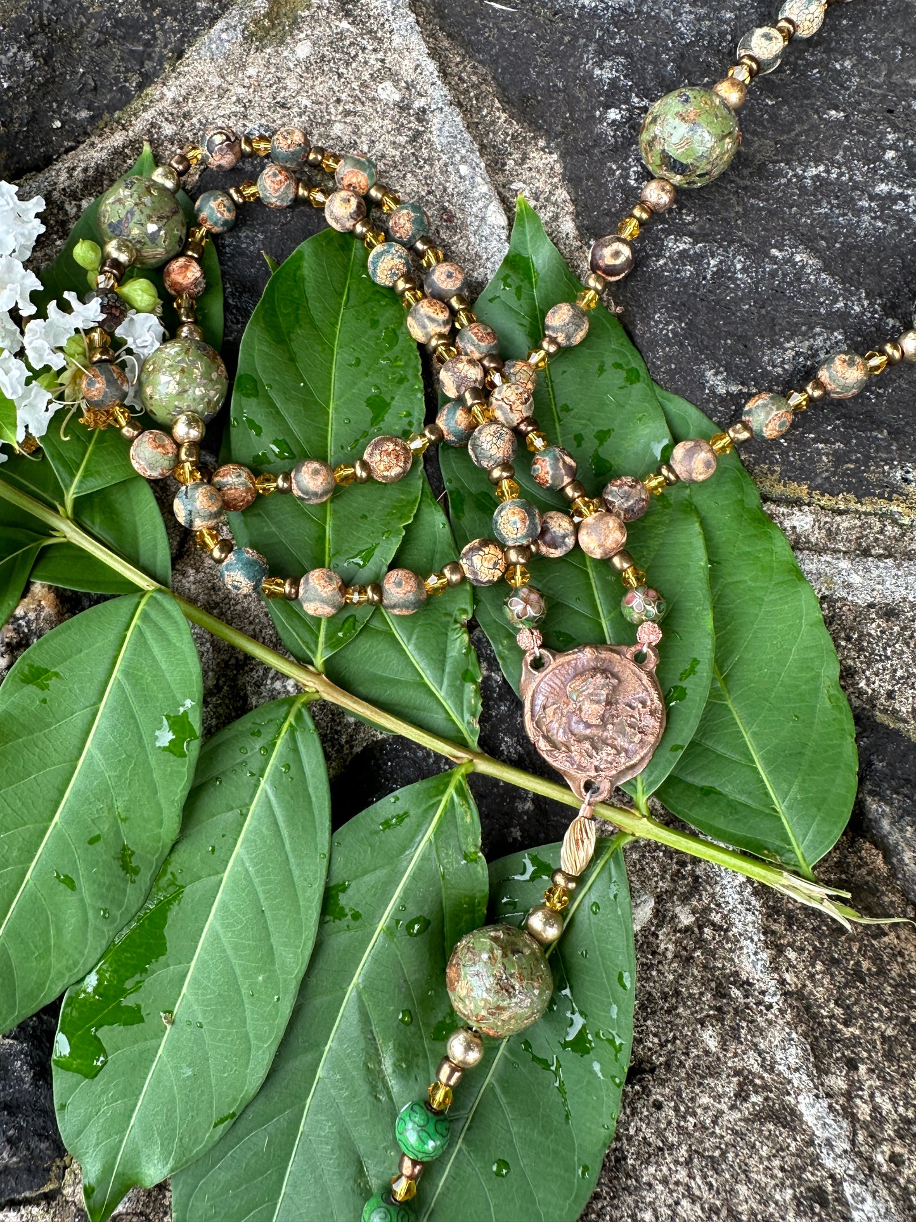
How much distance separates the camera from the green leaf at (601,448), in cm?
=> 25.2 centimeters or so.
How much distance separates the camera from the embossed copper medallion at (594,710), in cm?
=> 23.6 centimeters or so.
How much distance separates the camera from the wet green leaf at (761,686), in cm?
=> 24.4 centimeters or so.
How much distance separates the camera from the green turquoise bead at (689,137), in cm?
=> 24.7 centimeters or so.
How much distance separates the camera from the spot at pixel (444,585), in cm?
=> 24.5 centimeters or so.
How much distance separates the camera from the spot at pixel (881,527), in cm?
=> 26.0 centimeters or so.
